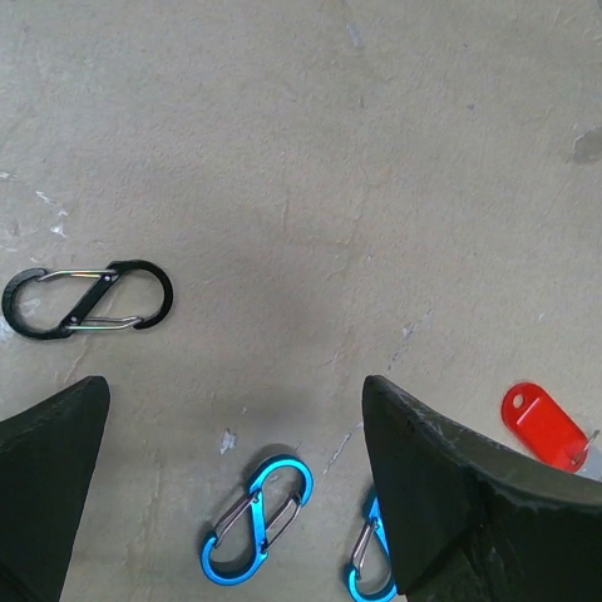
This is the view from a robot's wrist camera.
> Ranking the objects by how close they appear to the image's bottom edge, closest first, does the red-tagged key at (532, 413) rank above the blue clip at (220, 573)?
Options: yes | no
no
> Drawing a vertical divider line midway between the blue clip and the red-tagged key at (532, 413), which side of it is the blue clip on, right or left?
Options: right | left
left
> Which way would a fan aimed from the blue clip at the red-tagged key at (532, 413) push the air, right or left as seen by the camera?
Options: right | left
right
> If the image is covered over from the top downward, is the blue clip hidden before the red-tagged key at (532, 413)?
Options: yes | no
no
